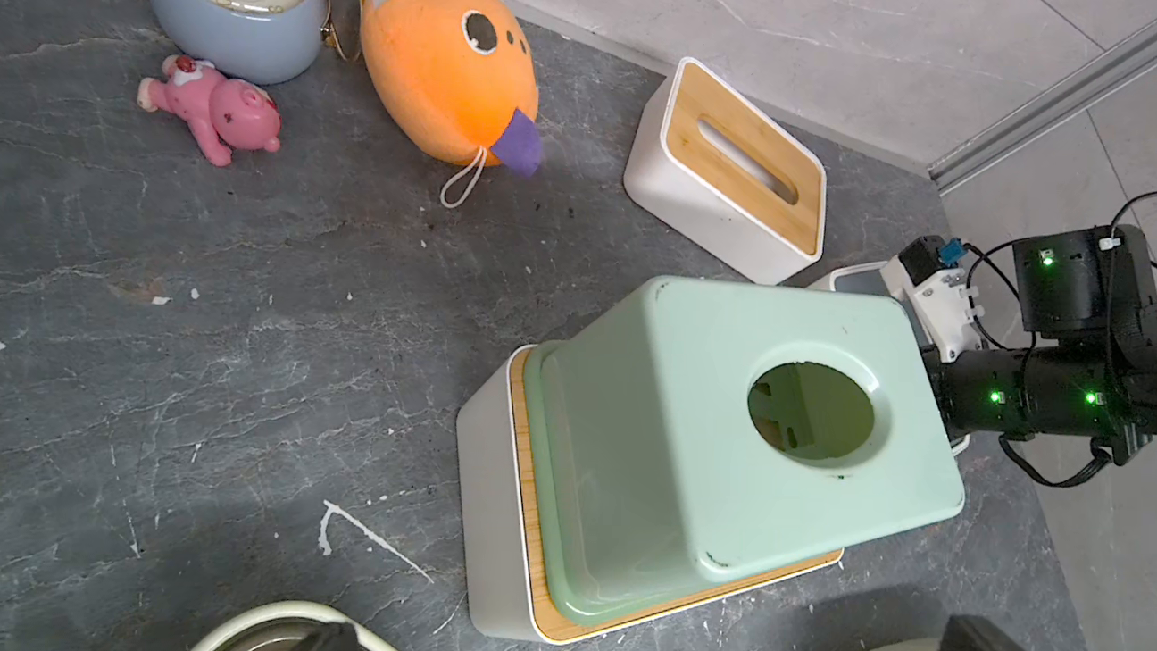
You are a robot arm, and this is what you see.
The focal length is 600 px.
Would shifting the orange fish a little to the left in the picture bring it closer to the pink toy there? yes
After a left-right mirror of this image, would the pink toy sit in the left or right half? right
